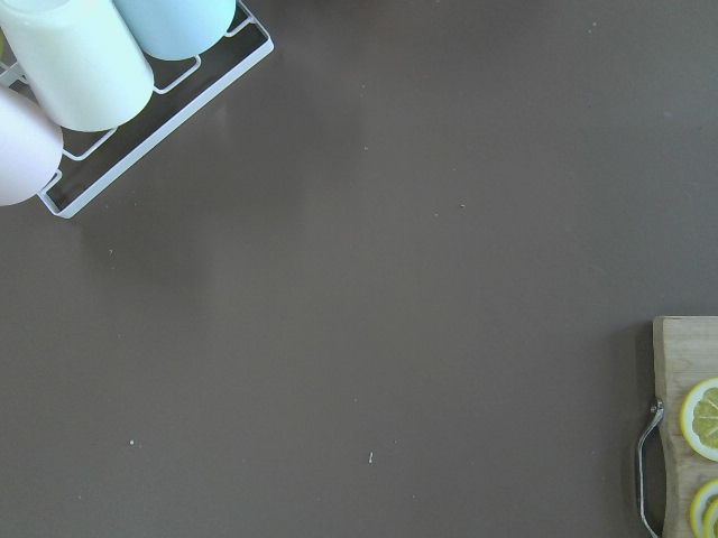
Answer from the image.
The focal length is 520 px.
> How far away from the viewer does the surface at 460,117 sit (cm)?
approximately 42.1 cm
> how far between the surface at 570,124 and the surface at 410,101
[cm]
approximately 12.9 cm
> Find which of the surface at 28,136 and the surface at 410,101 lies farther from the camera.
the surface at 410,101
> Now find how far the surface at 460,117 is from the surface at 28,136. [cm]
approximately 30.8 cm
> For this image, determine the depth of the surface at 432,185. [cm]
approximately 41.6 cm
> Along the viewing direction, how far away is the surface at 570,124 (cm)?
approximately 41.5 cm
